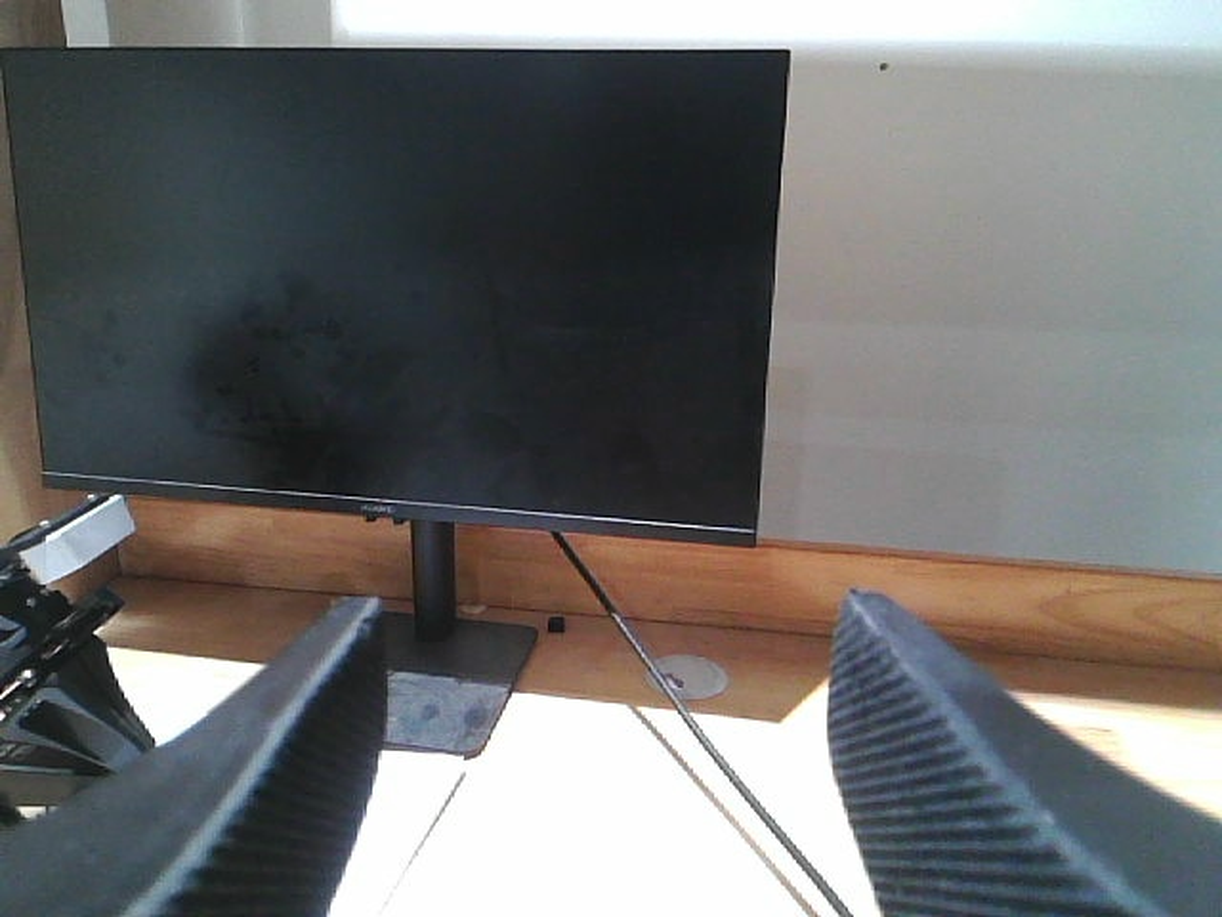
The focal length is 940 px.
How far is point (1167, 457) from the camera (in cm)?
134.2
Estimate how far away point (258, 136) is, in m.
0.644
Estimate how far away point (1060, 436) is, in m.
1.353
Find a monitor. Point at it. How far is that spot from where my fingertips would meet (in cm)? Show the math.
Where the fingertips would meet: pixel (617, 657), depth ≈ 12.0 cm
Monitor: pixel (401, 285), depth ≈ 65.3 cm
Forward = object depth − fingertip depth = 65.3 − 12.0 = 53.3 cm
Right of the fingertips ≈ -14.9 cm
Down from the fingertips ≈ -12.5 cm
Straight-line distance = √(forward² + right² + down²) = √(53.3² + (-14.9)² + (-12.5)²) = 56.7 cm
